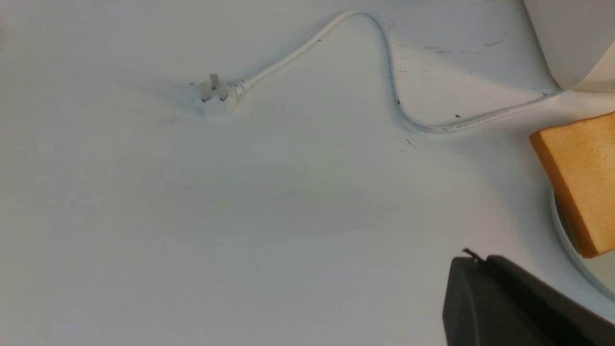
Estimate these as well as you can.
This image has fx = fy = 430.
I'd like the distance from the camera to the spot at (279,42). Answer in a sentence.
Its depth is about 46.7 centimeters.
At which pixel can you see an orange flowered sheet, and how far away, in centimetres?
I don't see an orange flowered sheet.
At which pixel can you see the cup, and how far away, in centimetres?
I can't spot any cup.
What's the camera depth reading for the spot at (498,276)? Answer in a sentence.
It's 10.3 centimeters away.
